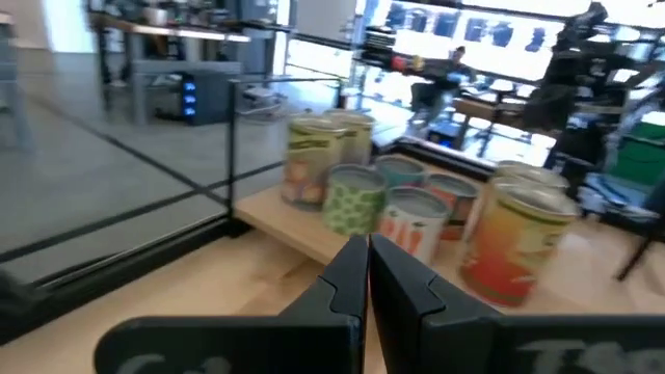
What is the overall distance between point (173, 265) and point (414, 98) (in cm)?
372.6

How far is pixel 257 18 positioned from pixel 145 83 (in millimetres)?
1601

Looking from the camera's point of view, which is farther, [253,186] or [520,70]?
[520,70]

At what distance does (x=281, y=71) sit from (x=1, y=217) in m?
3.438

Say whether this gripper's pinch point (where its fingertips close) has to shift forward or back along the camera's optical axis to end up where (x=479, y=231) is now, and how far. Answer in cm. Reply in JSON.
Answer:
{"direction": "forward", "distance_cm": 19.3}

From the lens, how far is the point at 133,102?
284.9 cm

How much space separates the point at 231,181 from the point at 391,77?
4.027 m

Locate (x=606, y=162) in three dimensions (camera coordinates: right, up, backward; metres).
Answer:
(0.491, 0.051, -0.604)

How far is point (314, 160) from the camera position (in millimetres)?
367

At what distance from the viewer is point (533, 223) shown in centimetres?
26.2

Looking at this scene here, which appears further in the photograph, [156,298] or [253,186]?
[253,186]

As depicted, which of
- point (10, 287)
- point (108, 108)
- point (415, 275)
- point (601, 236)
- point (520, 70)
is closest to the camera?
point (415, 275)

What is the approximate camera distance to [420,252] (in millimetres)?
327

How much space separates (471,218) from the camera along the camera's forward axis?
1.440 ft

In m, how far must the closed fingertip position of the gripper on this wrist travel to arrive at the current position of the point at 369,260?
0.023

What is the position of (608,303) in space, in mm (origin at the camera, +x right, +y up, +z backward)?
(272, -113, -332)

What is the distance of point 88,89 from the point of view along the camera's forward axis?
3591mm

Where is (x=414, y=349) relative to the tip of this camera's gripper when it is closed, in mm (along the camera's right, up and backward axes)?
(5, -11, 46)

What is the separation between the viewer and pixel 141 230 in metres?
1.620

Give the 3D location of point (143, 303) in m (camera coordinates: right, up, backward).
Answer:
(-0.168, -0.099, -0.292)

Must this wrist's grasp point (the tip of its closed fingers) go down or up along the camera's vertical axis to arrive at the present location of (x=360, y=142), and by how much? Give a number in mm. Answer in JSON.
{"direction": "up", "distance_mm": 79}

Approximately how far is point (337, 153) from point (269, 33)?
420.8 cm

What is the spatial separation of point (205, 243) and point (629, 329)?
38.7 cm

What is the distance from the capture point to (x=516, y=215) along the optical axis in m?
0.267

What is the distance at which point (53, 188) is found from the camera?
1.818 meters

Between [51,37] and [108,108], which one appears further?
[51,37]

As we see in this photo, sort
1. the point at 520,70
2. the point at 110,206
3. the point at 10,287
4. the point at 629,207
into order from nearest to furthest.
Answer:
the point at 10,287
the point at 629,207
the point at 110,206
the point at 520,70
